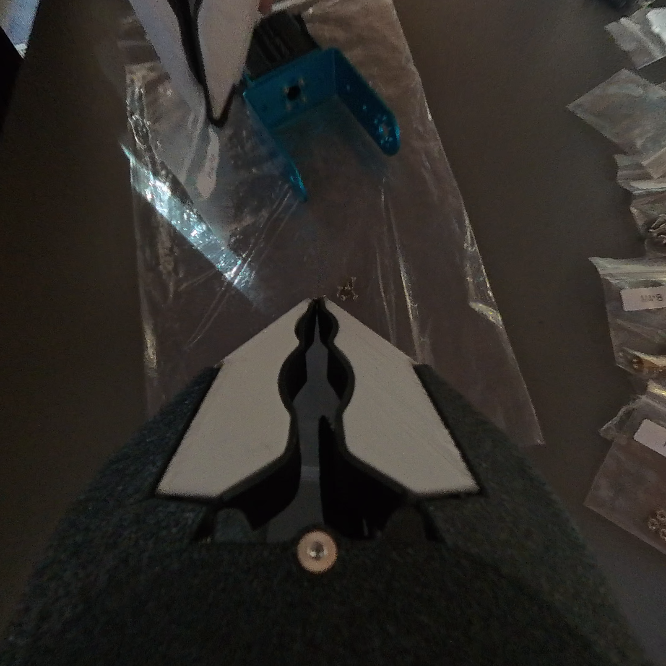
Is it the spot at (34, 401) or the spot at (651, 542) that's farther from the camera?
the spot at (34, 401)
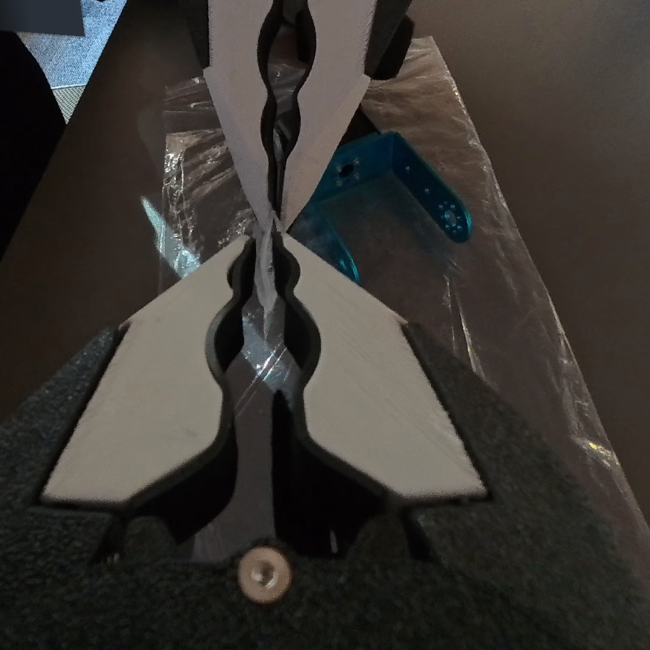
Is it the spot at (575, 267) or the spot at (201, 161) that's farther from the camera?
the spot at (201, 161)
